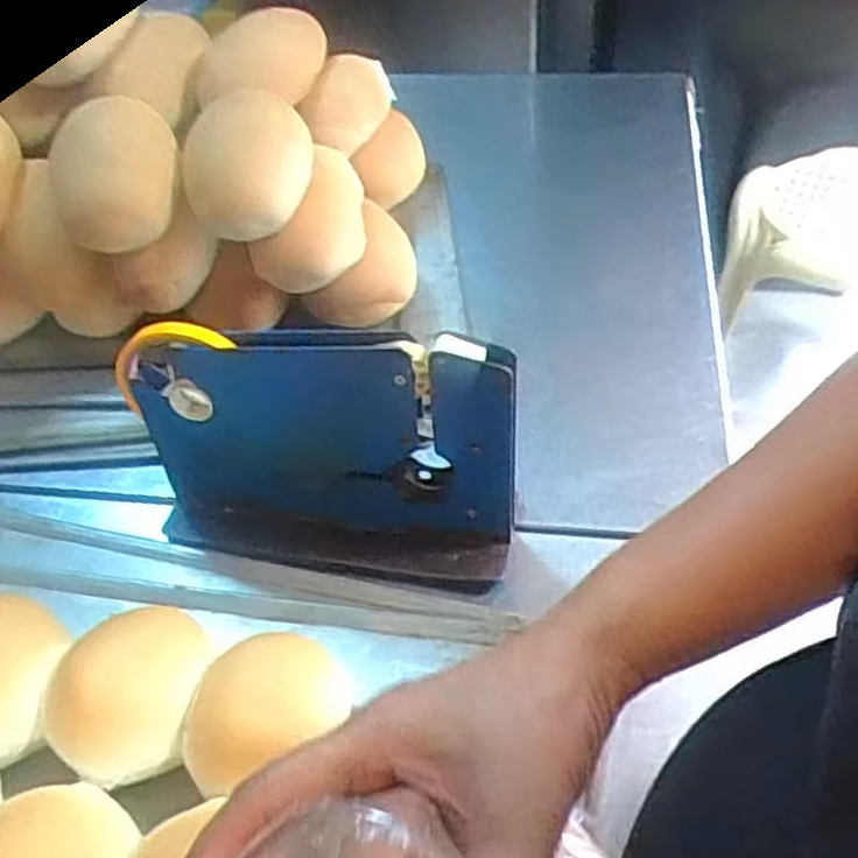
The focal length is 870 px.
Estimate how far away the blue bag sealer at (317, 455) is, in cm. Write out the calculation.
Endpoints: (115, 377), (517, 395)
Real span ≈ 22.4 cm
Apparent span = √((517 − 115)² + (395 − 377)²) = 402 px
Depth = focal length × real span / apparent span = 870 × 22.4 / 402 = 48.5 cm
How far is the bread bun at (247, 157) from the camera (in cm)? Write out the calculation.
Endpoints: (247, 89), (247, 242)
Real span ≈ 10.6 cm
Apparent span = 242 − 89 = 153 px
Depth = focal length × real span / apparent span = 870 × 10.6 / 153 = 60.3 cm
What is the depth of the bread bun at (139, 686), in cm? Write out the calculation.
Endpoints: (131, 609), (130, 785)
Real span ≈ 9.0 cm
Apparent span = √((131 − 130)² + (785 − 609)²) = 176 px
Depth = focal length × real span / apparent span = 870 × 9.0 / 176 = 44.5 cm
